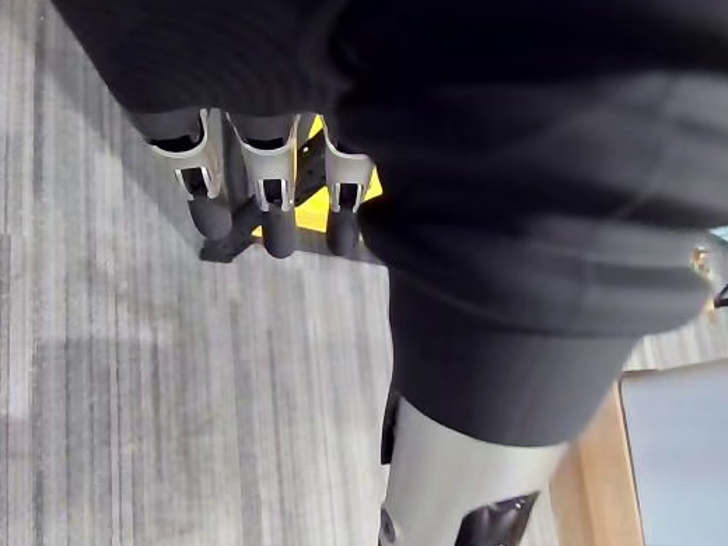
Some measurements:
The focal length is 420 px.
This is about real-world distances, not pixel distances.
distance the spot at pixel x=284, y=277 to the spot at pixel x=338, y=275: 4.5 inches
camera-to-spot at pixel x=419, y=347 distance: 2.9 inches
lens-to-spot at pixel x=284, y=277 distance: 28.6 inches
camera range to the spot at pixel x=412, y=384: 3.1 inches
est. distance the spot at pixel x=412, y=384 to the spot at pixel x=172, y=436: 23.0 inches
